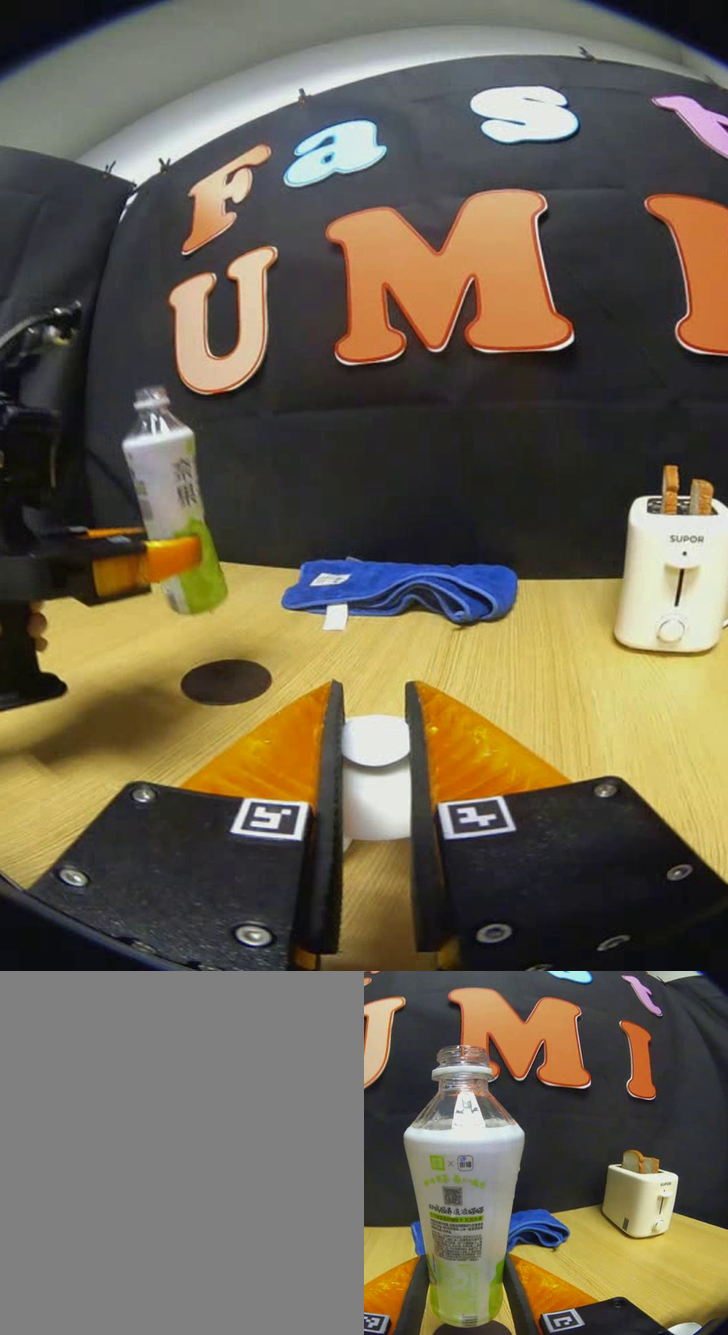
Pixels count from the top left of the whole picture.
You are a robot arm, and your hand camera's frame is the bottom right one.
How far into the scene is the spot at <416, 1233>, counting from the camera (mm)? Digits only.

370

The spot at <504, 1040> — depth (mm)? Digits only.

453

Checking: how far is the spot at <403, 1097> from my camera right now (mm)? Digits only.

380

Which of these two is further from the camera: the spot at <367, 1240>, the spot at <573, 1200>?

spot at <573, 1200>

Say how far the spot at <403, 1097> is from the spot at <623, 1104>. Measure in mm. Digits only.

592

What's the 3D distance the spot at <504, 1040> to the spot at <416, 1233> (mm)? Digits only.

526

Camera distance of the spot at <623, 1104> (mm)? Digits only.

639

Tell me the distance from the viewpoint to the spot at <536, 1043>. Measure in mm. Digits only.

485

